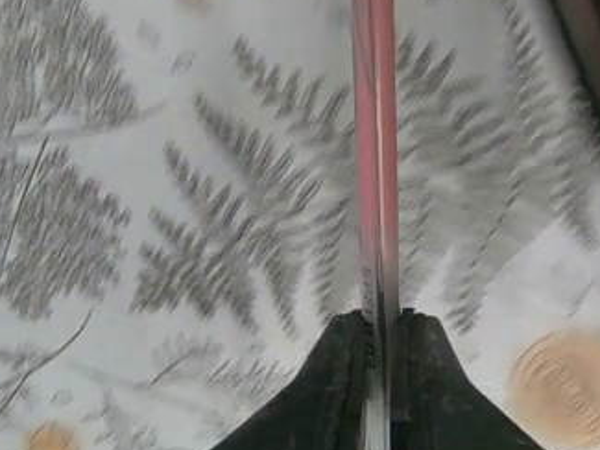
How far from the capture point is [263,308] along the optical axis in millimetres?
245

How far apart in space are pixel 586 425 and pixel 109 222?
15.6cm

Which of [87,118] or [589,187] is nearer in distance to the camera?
[589,187]

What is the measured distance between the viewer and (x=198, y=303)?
0.819ft

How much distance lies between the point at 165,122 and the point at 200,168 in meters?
0.016

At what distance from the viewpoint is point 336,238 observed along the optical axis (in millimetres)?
232

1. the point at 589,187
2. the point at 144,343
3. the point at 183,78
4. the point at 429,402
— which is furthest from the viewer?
the point at 144,343

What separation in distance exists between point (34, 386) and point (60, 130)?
0.088 meters

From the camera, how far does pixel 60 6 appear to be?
234 mm

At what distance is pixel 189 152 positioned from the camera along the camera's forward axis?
0.237 m

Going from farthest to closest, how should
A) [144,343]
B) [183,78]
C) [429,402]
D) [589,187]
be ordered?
[144,343] > [183,78] > [589,187] > [429,402]

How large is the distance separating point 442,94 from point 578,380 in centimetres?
9.3

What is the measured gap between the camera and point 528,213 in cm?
21.6

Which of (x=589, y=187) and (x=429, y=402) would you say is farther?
(x=589, y=187)

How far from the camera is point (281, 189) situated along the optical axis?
0.233 meters

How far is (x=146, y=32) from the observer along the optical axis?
23.0 cm

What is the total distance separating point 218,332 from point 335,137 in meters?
0.073

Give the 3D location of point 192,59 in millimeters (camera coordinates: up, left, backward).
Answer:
(46, 29, -228)

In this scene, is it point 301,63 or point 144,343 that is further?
point 144,343

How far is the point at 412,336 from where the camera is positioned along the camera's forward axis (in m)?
0.127

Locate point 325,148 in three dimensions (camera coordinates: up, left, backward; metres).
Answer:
(0.022, -0.008, -0.226)

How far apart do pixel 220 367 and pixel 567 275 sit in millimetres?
111

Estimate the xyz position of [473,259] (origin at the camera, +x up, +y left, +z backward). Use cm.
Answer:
(-1.0, -5.0, -22.4)
